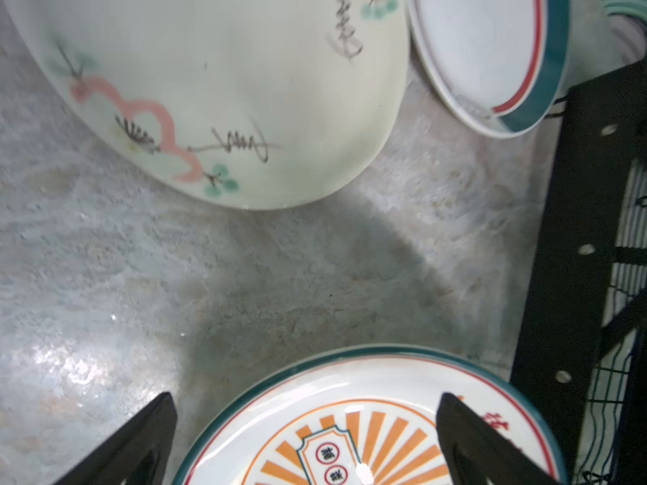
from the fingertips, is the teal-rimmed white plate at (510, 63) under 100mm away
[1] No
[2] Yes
[1]
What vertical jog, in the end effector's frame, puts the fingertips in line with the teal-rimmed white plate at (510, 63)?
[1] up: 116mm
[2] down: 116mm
[1]
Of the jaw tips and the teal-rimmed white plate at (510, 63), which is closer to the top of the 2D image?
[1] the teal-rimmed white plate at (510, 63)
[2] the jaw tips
[1]
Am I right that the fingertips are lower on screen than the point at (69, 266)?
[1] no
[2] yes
[2]
